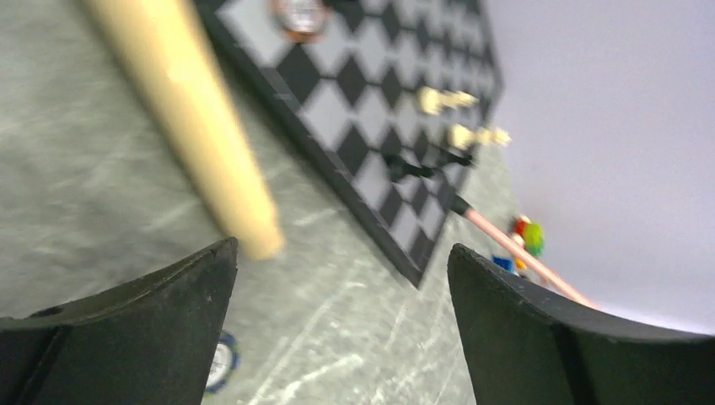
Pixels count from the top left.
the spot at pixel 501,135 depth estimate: 37cm
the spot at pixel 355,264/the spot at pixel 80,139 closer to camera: The spot at pixel 80,139
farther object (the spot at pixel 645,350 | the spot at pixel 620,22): The spot at pixel 620,22
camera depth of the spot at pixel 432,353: 47cm
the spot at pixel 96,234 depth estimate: 17cm
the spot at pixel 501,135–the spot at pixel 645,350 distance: 35cm
